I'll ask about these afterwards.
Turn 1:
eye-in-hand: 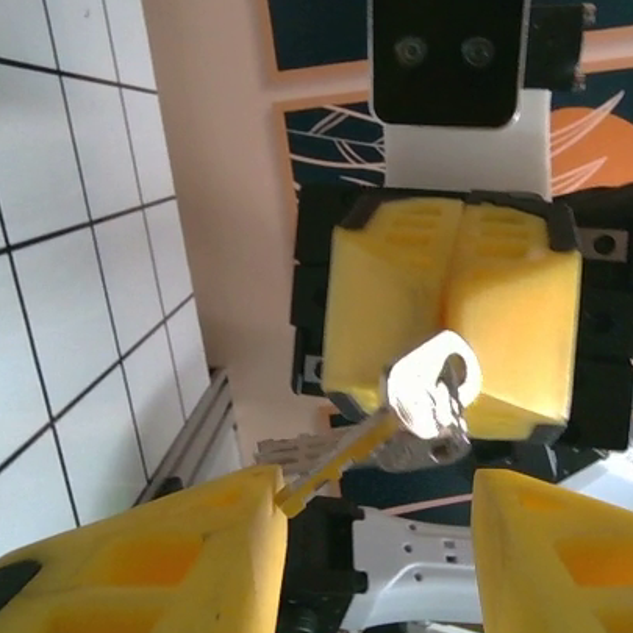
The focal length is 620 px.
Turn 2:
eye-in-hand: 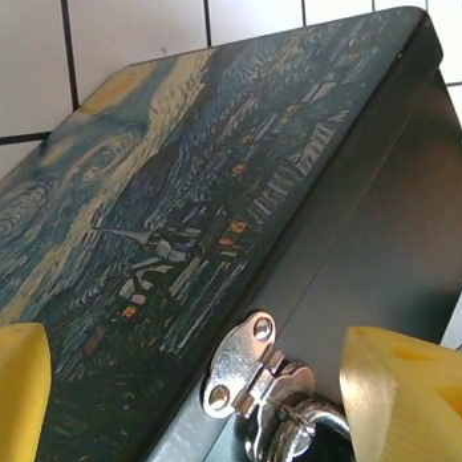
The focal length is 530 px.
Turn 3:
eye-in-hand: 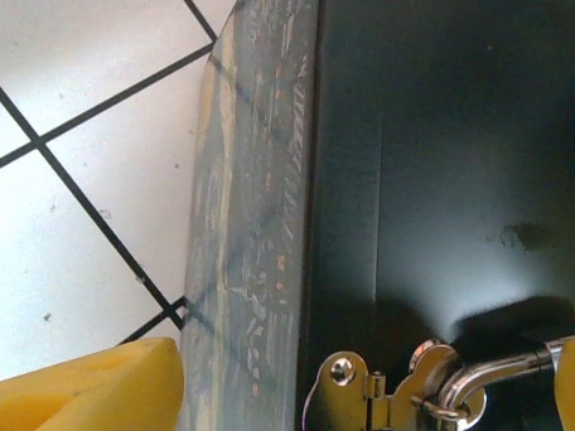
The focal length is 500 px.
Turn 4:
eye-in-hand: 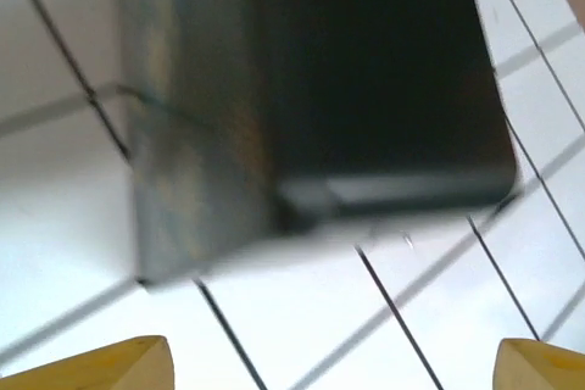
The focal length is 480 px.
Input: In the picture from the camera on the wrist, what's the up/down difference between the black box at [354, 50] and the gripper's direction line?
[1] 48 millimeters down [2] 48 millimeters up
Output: 2
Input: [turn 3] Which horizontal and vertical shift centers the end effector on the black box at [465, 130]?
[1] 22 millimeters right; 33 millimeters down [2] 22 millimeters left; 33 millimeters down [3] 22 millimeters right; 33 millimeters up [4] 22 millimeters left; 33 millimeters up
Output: 3
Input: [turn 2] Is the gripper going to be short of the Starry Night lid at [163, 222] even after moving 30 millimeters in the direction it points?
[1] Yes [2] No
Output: 1
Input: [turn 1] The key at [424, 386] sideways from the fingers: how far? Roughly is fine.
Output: 7 millimeters right.
